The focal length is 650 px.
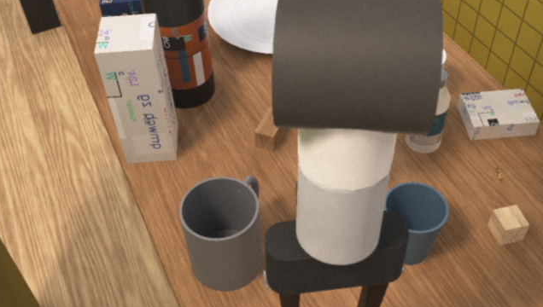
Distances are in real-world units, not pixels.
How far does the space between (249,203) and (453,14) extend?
733 mm

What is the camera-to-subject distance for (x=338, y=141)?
35.0 cm

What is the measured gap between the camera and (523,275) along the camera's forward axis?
0.787 metres

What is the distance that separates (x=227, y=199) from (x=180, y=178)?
137mm

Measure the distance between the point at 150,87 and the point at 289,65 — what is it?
53.7cm

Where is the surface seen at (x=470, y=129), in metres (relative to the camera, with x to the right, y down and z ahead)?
(0.284, -0.035, 0.934)

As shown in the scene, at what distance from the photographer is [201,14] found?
905mm

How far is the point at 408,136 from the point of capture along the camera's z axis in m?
0.923

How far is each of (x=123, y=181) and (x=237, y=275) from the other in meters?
1.440

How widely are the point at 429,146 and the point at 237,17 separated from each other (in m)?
0.434

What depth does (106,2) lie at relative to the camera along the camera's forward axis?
1.060 meters

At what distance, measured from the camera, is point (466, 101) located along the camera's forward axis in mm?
949

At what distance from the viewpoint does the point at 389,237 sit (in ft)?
1.459

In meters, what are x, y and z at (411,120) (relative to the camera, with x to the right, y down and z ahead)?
(0.070, -0.016, 0.325)

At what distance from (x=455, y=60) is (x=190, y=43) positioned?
0.436 meters

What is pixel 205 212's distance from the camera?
2.627 feet

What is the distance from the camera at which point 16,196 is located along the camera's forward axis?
210.3 cm

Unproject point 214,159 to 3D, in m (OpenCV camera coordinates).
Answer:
(-0.081, 0.009, 0.928)
